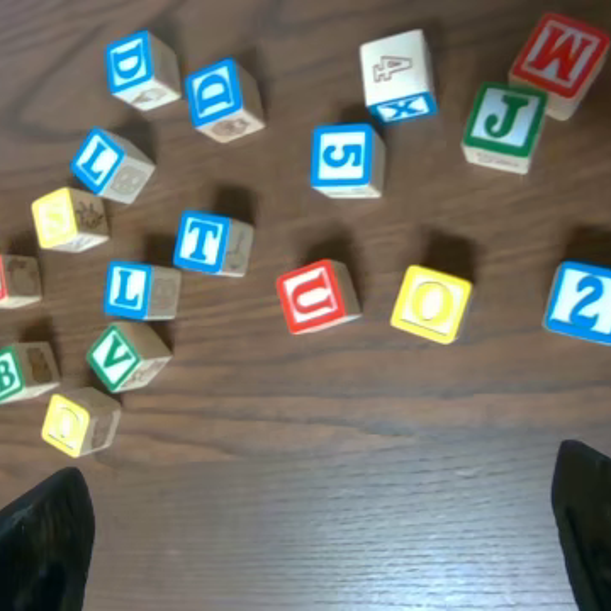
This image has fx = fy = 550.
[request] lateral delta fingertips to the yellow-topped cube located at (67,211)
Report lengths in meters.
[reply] 0.14 metres to the left
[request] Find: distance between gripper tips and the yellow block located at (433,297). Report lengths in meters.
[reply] 0.17 metres
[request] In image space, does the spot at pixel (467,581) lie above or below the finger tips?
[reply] below
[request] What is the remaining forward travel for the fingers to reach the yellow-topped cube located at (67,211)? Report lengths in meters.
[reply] 0.25 metres
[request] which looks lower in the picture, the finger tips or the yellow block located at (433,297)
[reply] the finger tips
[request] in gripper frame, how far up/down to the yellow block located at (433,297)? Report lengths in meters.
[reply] 0.03 metres down
